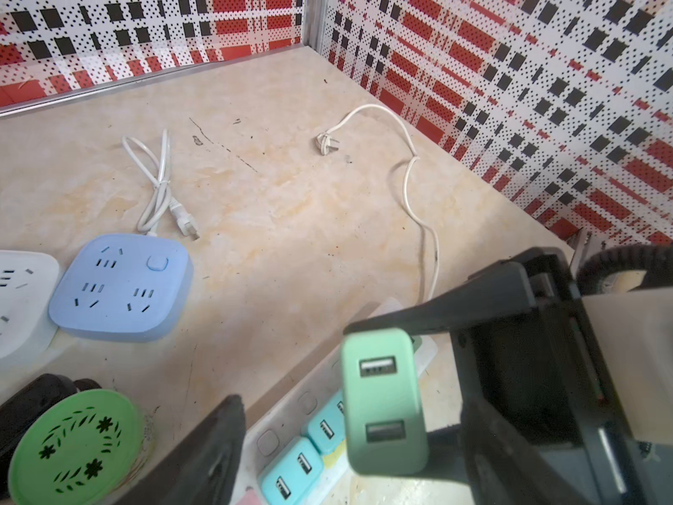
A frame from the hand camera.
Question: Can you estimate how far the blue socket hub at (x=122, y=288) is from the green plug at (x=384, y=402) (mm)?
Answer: Approximately 290 mm.

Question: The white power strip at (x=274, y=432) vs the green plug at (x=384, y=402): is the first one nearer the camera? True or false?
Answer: False.

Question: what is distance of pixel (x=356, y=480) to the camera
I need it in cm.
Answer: Approximately 26 cm.

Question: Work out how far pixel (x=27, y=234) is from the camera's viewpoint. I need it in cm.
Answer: Approximately 32 cm.

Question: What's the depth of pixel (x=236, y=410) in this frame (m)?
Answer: Approximately 0.09 m.

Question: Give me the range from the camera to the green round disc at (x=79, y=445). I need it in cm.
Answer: Approximately 21 cm.

